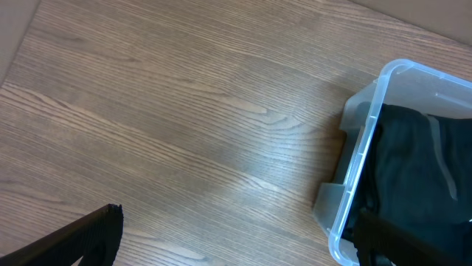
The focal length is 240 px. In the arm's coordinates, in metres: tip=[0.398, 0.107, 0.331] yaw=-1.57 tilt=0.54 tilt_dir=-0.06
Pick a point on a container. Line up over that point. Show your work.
Container: pixel (411, 86)
Spot straight below the gripper: (229, 168)
Offset right in the image ≈ 0.261 m
Offset up in the image ≈ 0.127 m
Image right, in the arm's axes = (cos(yaw), sin(yaw)) = (cos(-1.57), sin(-1.57)) = (0.001, -1.000)
Image up, in the arm's axes = (-sin(yaw), cos(yaw)) = (1.000, 0.001)
Move = offset right · image right + offset up · image up = 0.261 · (0.001, -1.000) + 0.127 · (1.000, 0.001) = (0.127, -0.261) m
New position = tip + move = (0.398, 0.107) + (0.127, -0.261) = (0.525, -0.154) m
Length of the move = √(0.127² + (-0.261)²) = 0.290 m
Already lined up (within 0.02 m)? 0.290 ≥ 0.02, so no
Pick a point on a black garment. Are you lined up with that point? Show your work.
Black garment: pixel (415, 185)
Spot straight below the gripper: (229, 168)
Offset right in the image ≈ 0.250 m
Offset up in the image ≈ -0.013 m
Image right, in the arm's axes = (cos(yaw), sin(yaw)) = (cos(-1.57), sin(-1.57)) = (0.001, -1.000)
Image up, in the arm's axes = (-sin(yaw), cos(yaw)) = (1.000, 0.001)
Move = offset right · image right + offset up · image up = 0.250 · (0.001, -1.000) + (-0.013) · (1.000, 0.001) = (-0.013, -0.250) m
New position = tip + move = (0.398, 0.107) + (-0.013, -0.250) = (0.385, -0.143) m
Length of the move = √((-0.013)² + (-0.250)²) = 0.250 m
Lined up (within 0.02 m)? 0.250 ≥ 0.02, so no
